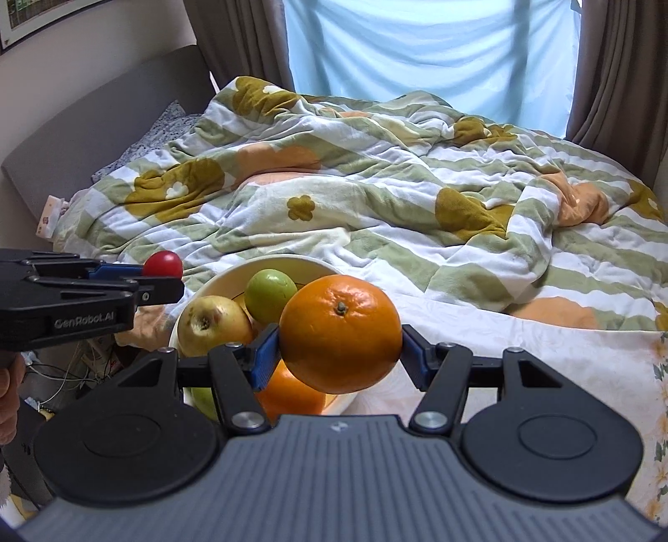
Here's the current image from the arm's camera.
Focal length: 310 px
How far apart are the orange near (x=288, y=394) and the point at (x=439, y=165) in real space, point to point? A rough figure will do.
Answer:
about 768 mm
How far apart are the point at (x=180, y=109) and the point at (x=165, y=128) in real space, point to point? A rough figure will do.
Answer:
about 159 mm
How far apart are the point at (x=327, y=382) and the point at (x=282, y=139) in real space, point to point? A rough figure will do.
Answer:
about 777 mm
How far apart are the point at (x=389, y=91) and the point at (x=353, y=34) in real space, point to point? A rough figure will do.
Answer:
about 315 mm
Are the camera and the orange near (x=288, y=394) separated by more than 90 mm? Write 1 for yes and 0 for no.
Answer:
1
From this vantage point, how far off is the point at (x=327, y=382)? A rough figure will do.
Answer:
about 121 mm
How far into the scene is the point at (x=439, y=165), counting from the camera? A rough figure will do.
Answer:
about 809 mm
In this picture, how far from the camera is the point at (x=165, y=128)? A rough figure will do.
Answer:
about 1040 mm
